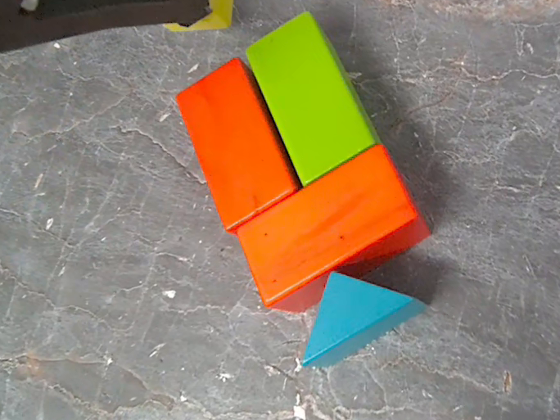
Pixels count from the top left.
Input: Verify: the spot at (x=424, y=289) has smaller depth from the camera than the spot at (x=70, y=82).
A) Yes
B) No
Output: A
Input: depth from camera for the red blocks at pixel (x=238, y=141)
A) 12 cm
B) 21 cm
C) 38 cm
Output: B
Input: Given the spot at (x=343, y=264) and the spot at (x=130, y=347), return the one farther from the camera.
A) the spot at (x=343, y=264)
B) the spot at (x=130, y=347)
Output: B
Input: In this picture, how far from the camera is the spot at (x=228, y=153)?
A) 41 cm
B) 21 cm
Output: B
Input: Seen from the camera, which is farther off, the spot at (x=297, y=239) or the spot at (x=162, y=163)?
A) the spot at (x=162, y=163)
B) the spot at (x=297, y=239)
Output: A
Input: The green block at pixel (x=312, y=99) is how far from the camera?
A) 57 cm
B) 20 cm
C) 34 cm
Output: B
